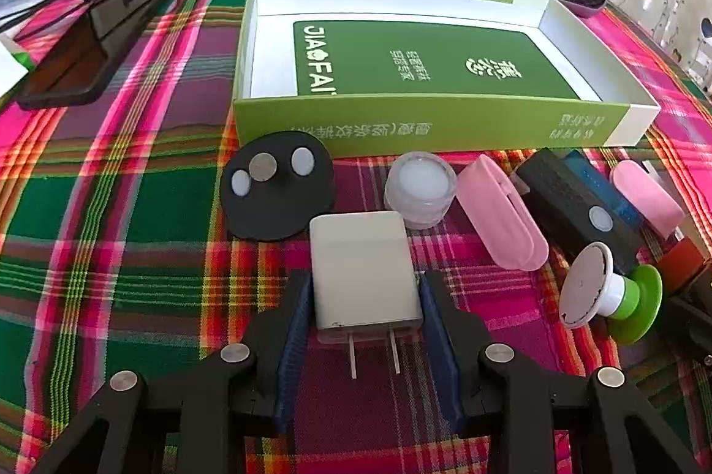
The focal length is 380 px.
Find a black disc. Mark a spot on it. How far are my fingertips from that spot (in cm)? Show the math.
Where the fingertips would meet: pixel (361, 282), depth ≈ 13.1 cm
Black disc: pixel (278, 191), depth ≈ 13.1 cm
Ahead = object depth - fingertip depth = 13.1 - 13.1 = 0.0 cm
Right of the fingertips ≈ -2.9 cm
Down from the fingertips ≈ -3.2 cm
Total distance = √(ahead² + right² + down²) = √(0.0² + (-2.9)² + (-3.2)²) = 4.3 cm
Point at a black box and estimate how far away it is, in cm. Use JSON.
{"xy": [578, 206], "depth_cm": 13.7}
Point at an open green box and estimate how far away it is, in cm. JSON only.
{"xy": [425, 124], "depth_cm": 15.8}
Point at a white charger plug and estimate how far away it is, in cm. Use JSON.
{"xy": [364, 258], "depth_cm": 11.6}
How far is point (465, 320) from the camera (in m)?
0.09
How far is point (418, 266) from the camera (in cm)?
13.8
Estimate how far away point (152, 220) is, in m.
0.14
